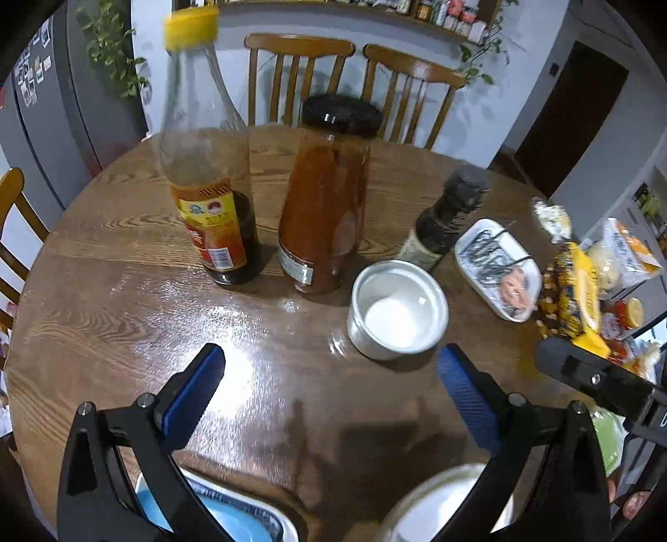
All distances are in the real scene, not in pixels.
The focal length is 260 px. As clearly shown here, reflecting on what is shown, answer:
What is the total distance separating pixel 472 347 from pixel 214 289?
305mm

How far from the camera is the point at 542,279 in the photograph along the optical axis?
1.048 feet

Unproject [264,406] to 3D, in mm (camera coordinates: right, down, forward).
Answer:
(-65, 122, 204)

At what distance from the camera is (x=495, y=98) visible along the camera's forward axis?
36.90 inches

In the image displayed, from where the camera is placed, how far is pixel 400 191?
0.389 meters

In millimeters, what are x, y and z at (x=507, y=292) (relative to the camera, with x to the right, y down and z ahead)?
(235, 28, 290)

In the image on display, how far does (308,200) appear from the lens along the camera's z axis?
6.61 inches

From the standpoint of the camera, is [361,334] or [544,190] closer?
[361,334]

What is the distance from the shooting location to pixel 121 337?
0.203 m

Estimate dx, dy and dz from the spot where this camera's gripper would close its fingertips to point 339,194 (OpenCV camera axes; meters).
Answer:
(0.003, -0.087, 0.035)

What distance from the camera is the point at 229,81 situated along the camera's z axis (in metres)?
0.919

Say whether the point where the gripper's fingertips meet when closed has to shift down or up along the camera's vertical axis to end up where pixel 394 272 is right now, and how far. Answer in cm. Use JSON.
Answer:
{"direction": "up", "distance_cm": 3.5}

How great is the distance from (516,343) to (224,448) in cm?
37.1

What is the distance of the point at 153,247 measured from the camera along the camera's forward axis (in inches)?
10.47

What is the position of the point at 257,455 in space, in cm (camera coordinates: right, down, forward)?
(-6.9, 16.4, 17.8)

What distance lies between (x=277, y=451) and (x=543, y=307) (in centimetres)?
40.7

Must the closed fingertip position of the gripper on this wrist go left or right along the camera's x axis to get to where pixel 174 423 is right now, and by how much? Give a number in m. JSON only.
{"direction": "left", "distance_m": 0.051}

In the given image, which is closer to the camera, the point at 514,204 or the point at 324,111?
the point at 324,111

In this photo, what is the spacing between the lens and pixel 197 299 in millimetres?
245

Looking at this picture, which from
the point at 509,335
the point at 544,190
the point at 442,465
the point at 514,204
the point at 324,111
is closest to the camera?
the point at 324,111

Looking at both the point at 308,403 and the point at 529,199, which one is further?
the point at 529,199

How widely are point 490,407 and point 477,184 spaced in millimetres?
161

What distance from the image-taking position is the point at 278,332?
0.244 m

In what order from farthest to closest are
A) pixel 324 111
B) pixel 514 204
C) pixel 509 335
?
pixel 514 204, pixel 509 335, pixel 324 111

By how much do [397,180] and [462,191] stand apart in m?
0.250

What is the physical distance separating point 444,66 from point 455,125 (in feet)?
1.583

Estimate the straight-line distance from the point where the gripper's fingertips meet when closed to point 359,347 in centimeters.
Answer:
11.2
